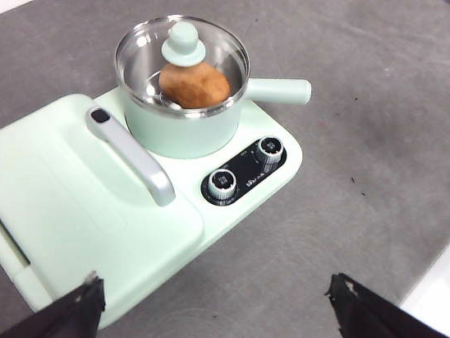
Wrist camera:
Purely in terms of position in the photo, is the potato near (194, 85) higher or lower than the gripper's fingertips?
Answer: higher
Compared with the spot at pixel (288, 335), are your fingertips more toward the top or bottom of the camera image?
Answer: top
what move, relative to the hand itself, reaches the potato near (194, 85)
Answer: left 3.0 centimetres, up 4.2 centimetres and forward 34.4 centimetres
